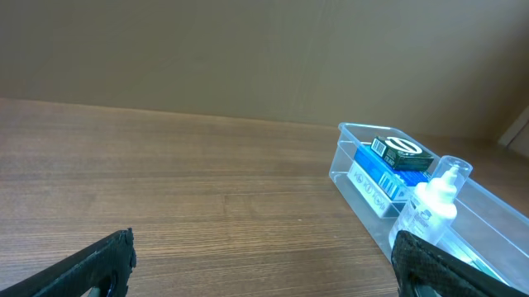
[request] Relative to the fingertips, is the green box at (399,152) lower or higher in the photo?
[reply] The green box at (399,152) is higher in the photo.
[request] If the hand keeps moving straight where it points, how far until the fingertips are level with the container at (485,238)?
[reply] Still 18.3 centimeters.
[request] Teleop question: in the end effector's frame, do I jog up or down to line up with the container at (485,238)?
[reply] The gripper should go down.
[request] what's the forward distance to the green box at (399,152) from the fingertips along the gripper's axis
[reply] About 28.1 centimeters along the axis.
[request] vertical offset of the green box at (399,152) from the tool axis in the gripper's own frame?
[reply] Move 10.4 centimeters down.
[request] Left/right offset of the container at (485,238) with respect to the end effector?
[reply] From here, 28.0 centimeters to the right.
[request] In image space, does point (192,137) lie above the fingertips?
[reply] Yes.
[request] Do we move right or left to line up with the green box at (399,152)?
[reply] Right!
